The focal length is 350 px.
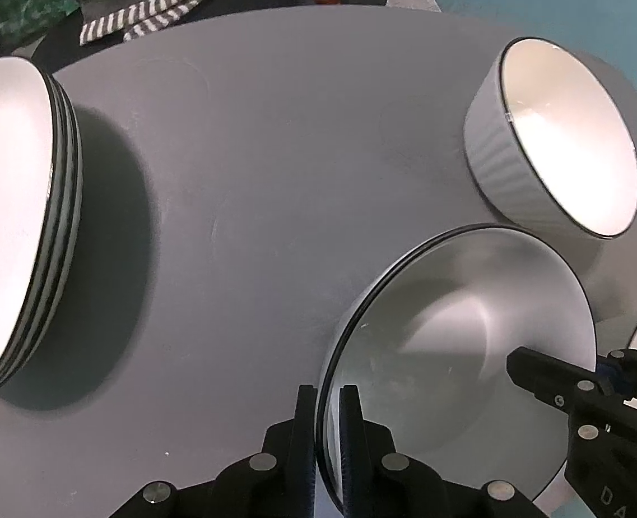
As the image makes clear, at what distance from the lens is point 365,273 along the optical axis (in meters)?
0.166

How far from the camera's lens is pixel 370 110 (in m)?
0.174

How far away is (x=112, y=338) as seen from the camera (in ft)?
0.479

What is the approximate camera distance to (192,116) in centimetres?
16.1

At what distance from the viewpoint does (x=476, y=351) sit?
14.0 cm

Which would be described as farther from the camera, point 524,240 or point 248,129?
point 248,129

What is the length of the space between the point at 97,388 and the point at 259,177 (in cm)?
13.6

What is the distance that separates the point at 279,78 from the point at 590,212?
18.6 cm

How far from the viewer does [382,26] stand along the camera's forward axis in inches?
7.16

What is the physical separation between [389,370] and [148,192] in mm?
142

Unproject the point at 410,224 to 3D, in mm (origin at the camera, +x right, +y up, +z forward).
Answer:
(47, 18, 172)

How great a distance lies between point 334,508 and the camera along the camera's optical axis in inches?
6.02

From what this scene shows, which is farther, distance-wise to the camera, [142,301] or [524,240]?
[142,301]

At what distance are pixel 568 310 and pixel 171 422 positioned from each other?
7.42 inches

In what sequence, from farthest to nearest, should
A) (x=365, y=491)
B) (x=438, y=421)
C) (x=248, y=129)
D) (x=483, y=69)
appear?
(x=483, y=69) → (x=248, y=129) → (x=438, y=421) → (x=365, y=491)

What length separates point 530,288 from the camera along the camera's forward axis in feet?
0.395

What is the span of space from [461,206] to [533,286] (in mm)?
70

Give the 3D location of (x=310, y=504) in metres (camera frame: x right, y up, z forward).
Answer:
(-0.002, -0.054, 0.062)

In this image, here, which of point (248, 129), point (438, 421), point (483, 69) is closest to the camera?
point (438, 421)

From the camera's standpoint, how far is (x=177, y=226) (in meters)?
0.156

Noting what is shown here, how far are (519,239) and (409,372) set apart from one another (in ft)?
0.241

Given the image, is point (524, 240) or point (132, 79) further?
point (132, 79)

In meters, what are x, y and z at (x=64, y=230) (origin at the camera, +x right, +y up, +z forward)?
(-0.100, 0.015, 0.110)
